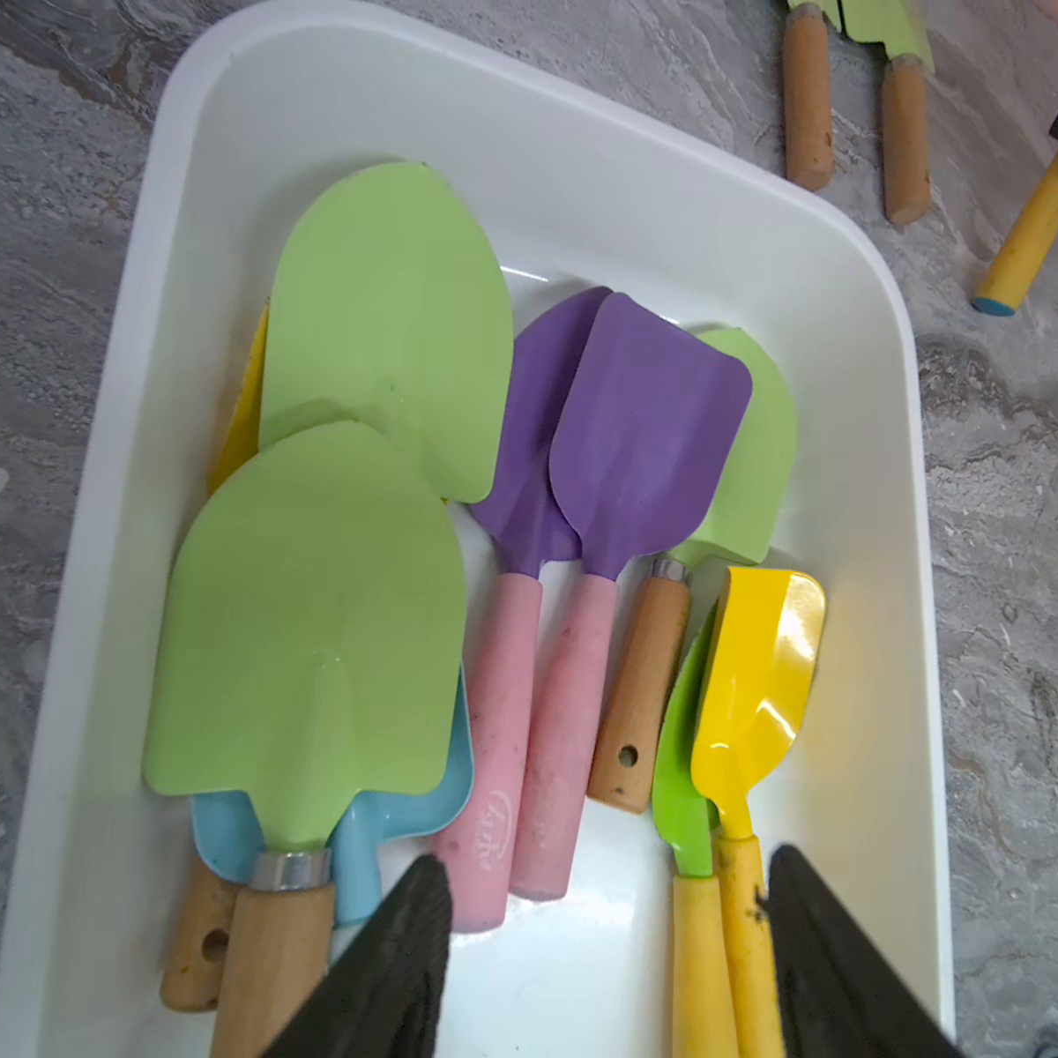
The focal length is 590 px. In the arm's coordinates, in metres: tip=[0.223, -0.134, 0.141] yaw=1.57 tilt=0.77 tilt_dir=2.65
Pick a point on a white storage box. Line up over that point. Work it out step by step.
White storage box: pixel (600, 118)
Spot straight below the gripper: (483, 780)
Error right in the picture ≈ 0.021 m
Error up in the picture ≈ 0.188 m
Picture right, in the arm's axes = (cos(yaw), sin(yaw)) = (cos(1.57), sin(1.57)) = (0.001, 1.000)
Picture up, in the arm's axes = (-sin(yaw), cos(yaw)) = (-1.000, 0.001)
Move = error right · picture right + error up · picture up = 0.021 · (0.001, 1.000) + 0.188 · (-1.000, 0.001) = (-0.188, 0.021) m
Goal = tip + move = (0.223, -0.134) + (-0.188, 0.021) = (0.035, -0.113) m
Length of the move = √((-0.188)² + 0.021²) = 0.189 m
Lined up before moving (within 0.02 m)? 0.189 ≥ 0.02, so no
